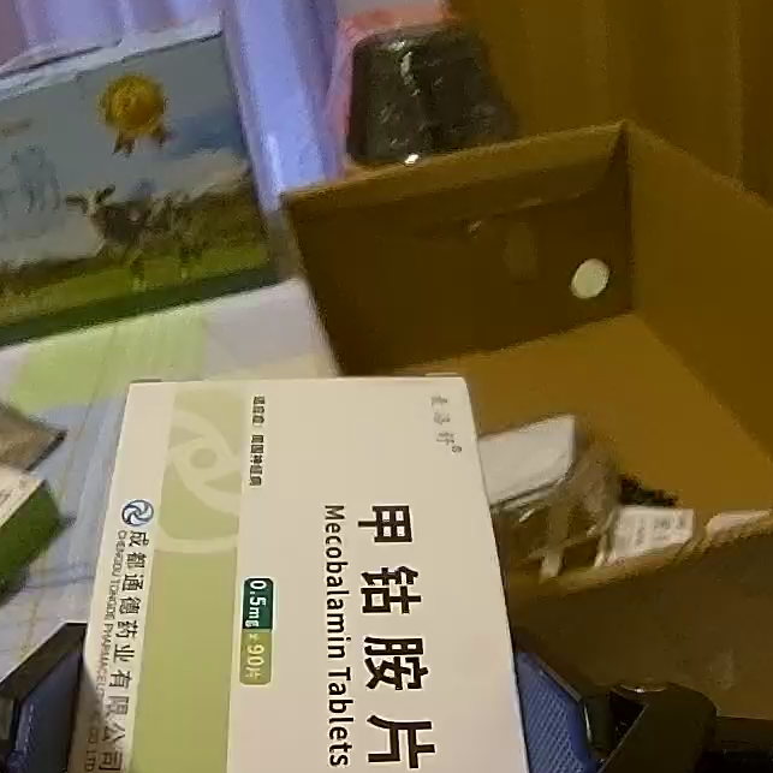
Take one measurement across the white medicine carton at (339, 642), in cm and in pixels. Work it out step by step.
True span ≈ 6.2 cm
Edges: (87, 636), (511, 647)
Span in the image = √((511 - 87)² + (647 - 636)²) = 424 px
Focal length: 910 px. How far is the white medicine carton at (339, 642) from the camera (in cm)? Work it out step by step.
Depth = focal length · true span / span in the image = 910 · 6.2 / 424 = 13.3 cm
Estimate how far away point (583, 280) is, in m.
0.534
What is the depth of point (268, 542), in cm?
14.2
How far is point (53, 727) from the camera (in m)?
0.112
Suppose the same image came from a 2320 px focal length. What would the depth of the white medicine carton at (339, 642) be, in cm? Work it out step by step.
Depth = focal length · true span / span in the image = 2320 · 6.2 / 424 = 33.9 cm
